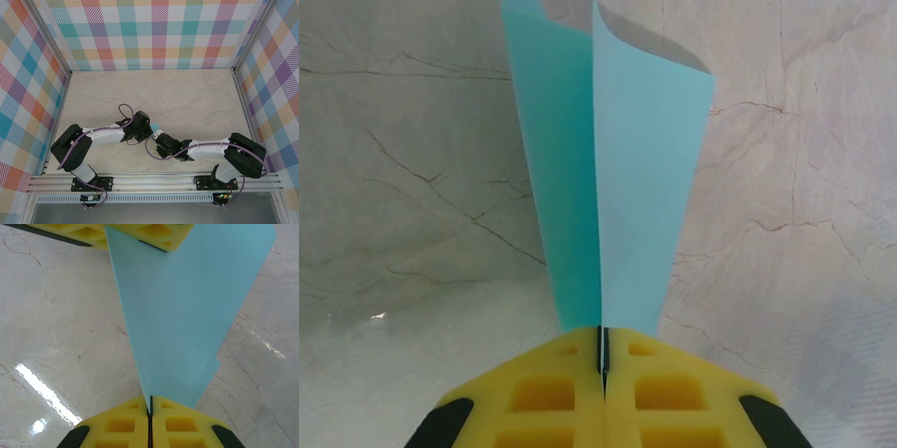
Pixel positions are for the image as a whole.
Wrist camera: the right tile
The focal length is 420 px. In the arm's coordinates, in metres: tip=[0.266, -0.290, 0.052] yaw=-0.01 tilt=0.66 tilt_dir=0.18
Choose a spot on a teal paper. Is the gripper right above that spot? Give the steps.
Teal paper: pixel (633, 181)
Going straight down, the gripper lands at: (531, 287)
Offset right in the image ≈ 0.038 m
Offset up in the image ≈ 0.023 m
Image right, in the arm's axes = (cos(yaw), sin(yaw)) = (cos(-0.01), sin(-0.01)) = (1.000, -0.010)
Image up, in the arm's axes = (-sin(yaw), cos(yaw)) = (0.010, 1.000)
Move = offset right · image right + offset up · image up = 0.038 · (1.000, -0.010) + 0.023 · (0.010, 1.000) = (0.038, 0.023) m
Target = tip + move = (0.266, -0.290) + (0.038, 0.023) = (0.304, -0.267) m
Length of the move = √(0.038² + 0.023²) = 0.044 m
Lined up (within 0.02 m)? 0.044 ≥ 0.02, so no
